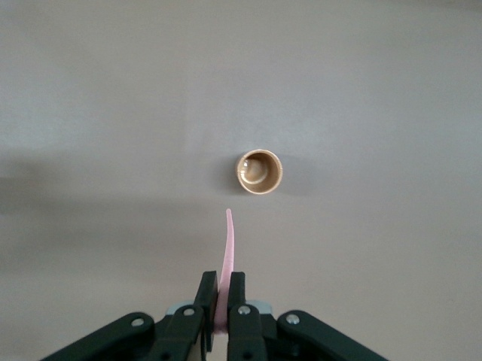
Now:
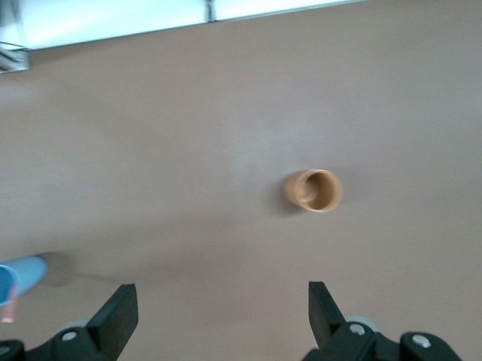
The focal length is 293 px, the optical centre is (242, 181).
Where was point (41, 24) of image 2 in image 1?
out of view
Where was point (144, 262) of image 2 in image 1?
[75, 206]
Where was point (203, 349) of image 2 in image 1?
[117, 307]
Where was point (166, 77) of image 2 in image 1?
[137, 21]
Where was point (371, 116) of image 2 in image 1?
[341, 112]
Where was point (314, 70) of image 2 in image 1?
[293, 50]
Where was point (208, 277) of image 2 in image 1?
[137, 236]
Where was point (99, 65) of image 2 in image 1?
out of view
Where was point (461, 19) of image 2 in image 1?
[457, 34]
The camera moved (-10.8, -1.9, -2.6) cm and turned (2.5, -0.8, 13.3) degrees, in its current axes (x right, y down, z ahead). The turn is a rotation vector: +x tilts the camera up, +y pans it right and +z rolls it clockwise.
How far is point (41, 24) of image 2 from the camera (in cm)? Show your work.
In image 1: out of view, so can't triangulate
Estimated depth ≈ 63.1 cm
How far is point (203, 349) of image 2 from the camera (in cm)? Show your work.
In image 1: (117, 307)
Lens distortion: small
Corrected for the turn = (117, 307) rotated by (-2.5, 0.8, -13.3) degrees = (153, 347)
Disparity in x = 153 - 203 = -50 px
Pixels from centre = 153 - 242 = -89 px
Depth = (focal length × move right - pixels from centre × move ahead) / disparity = (293 × (-10.8) - (-89) × (-2.6)) / (-50) = (-3164.4 - 231.4) / (-50) = -3395.8 / (-50) = 67.9 cm
